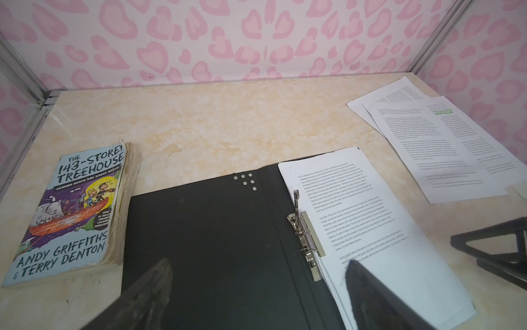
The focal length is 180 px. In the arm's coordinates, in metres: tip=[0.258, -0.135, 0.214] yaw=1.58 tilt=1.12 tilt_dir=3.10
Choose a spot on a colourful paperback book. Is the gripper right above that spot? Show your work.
Colourful paperback book: pixel (74, 211)
Where the gripper would land: (240, 300)
Offset right in the picture ~ -0.254 m
Offset up in the picture ~ 0.103 m
Picture right, in the arm's axes = (cos(yaw), sin(yaw)) = (cos(1.58), sin(1.58)) = (-0.009, 1.000)
Picture up, in the arm's axes = (-sin(yaw), cos(yaw)) = (-1.000, -0.009)
Move = offset right * picture right + offset up * picture up = -0.254 * (-0.009, 1.000) + 0.103 * (-1.000, -0.009) = (-0.101, -0.255) m
New position = tip + move = (0.258, -0.135) + (-0.101, -0.255) = (0.157, -0.390) m
Length of the move = sqrt((-0.101)**2 + (-0.255)**2) = 0.274 m
Lined up (within 0.02 m)? 0.274 >= 0.02, so no
